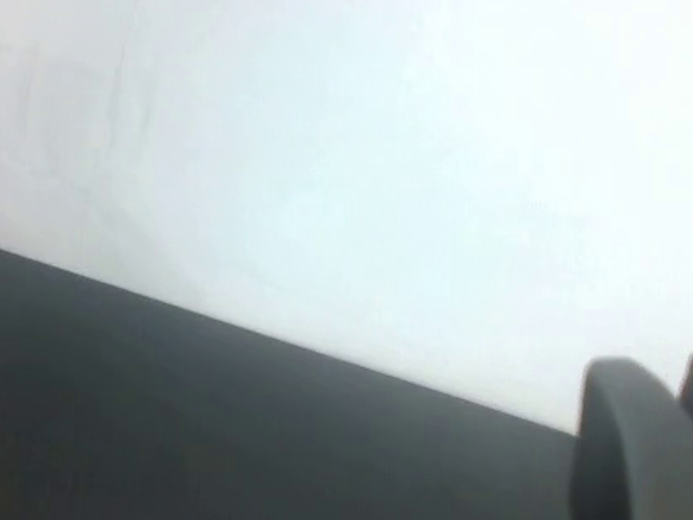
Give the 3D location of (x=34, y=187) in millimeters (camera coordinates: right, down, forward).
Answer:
(-193, -45, 614)

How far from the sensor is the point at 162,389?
1.957 ft

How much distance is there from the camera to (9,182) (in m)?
0.613

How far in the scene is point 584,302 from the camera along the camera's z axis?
0.625m

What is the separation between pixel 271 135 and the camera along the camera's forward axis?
1.883 feet

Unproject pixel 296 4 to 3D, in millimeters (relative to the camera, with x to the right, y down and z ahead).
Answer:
(-26, -133, 523)

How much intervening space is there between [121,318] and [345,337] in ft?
0.474

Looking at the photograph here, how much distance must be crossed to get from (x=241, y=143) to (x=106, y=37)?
9.5 cm

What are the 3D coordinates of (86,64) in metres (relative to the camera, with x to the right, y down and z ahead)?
(-0.145, -0.109, 0.557)

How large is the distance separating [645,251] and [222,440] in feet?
0.874

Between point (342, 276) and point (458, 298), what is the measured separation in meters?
0.073

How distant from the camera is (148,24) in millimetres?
538

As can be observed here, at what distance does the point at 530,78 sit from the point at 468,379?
22.1 cm

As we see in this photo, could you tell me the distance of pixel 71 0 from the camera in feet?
1.748

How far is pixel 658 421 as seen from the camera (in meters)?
0.101

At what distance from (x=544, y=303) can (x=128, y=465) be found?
0.266 m

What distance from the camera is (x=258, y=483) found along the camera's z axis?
575 mm

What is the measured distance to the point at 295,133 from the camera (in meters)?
0.572
